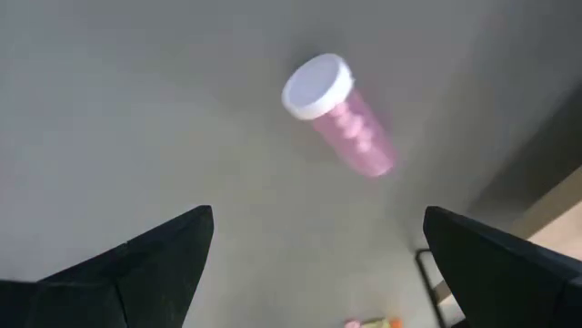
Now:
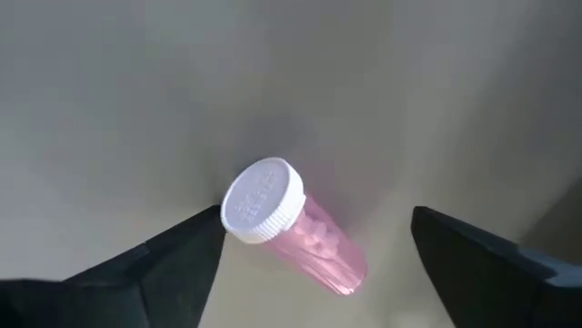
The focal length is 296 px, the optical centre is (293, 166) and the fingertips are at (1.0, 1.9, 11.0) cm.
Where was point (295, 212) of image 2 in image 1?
[340, 97]
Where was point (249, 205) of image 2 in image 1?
[307, 88]
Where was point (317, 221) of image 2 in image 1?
[357, 115]
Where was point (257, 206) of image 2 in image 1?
[312, 90]
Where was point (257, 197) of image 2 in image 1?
[313, 83]
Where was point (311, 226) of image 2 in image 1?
[351, 119]
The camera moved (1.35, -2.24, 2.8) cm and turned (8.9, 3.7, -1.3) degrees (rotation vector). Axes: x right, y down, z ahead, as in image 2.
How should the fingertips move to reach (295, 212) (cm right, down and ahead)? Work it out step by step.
Same point in image 1: (340, 97)
Lens distortion: small
With the camera's turn undone = (340, 97) rotated by (-8.9, -3.7, 1.3) degrees = (321, 145)
Parallax in y = 145 − 212 = -67 px
Pixels from centre = 145 − 166 = -21 px
Depth = (focal length × move down − pixels from centre × move ahead) ÷ parallax = (296 × (-2.24) − (-21) × 2.8) ÷ (-67) = (-663.04 − (-58.8)) ÷ (-67) = -604.24 ÷ (-67) = 9.0 cm
Right of the camera = (x − centre x) × depth ÷ focal length = (295 − 293) × 9.0 ÷ 296 = 0.1 cm
Down from the camera = (y − centre y) × depth ÷ focal length = (212 − 166) × 9.0 ÷ 296 = 1.4 cm
Offset = (right, down, depth) − fingertips = (0.1, 1.4, 9.0) − (1.0, 1.9, 11.0) = (-0.9, -0.5, -2.0) cm
Is that point where the fingertips would close? maybe
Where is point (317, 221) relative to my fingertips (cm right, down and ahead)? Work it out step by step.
Same point in image 1: (357, 115)
Lens distortion: small
With the camera's turn undone = (357, 115) rotated by (-8.9, -3.7, 1.3) degrees = (337, 163)
Parallax in y = 163 − 221 = -58 px
Pixels from centre = 163 − 166 = -3 px
Depth = (focal length × move down − pixels from centre × move ahead) ÷ parallax = (296 × (-2.24) − (-3) × 2.8) ÷ (-58) = (-663.04 − (-8.4)) ÷ (-58) = -654.64 ÷ (-58) = 11.3 cm
Right of the camera = (x − centre x) × depth ÷ focal length = (317 − 293) × 11.3 ÷ 296 = 0.9 cm
Down from the camera = (y − centre y) × depth ÷ focal length = (221 − 166) × 11.3 ÷ 296 = 2.1 cm
Offset = (right, down, depth) − fingertips = (0.9, 2.1, 11.3) − (1.0, 1.9, 11.0) = (-0.1, 0.2, 0.3) cm
Is that point where the fingertips would close? yes
